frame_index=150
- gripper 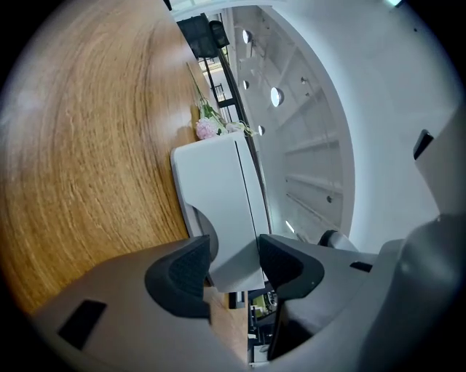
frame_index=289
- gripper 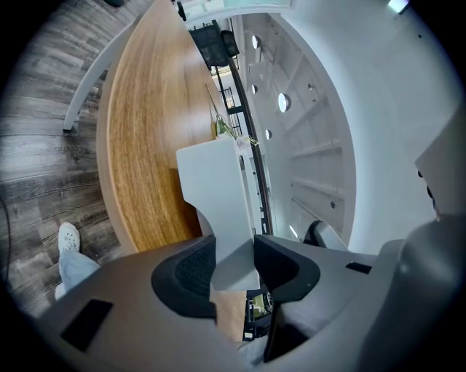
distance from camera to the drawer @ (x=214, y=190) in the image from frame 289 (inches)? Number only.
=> 3.7
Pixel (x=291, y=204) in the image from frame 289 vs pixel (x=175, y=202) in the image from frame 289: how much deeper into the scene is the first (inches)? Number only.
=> 226.6
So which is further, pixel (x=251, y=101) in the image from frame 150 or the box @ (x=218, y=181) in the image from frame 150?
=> pixel (x=251, y=101) in the image from frame 150
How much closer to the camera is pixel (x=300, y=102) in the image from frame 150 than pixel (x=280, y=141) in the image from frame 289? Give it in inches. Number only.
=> 86.8
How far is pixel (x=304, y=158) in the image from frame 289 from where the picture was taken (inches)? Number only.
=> 175.0
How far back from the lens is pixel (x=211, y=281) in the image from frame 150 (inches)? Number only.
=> 3.8
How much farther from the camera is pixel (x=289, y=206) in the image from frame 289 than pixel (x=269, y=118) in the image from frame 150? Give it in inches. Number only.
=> 31.1
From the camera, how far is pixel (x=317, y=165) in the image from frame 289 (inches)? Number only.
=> 145.2
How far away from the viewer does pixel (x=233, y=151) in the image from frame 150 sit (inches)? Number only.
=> 3.8
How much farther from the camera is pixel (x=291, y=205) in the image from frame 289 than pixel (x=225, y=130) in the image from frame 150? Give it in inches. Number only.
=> 222.2
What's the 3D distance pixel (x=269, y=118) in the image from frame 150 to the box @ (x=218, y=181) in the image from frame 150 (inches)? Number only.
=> 252.0
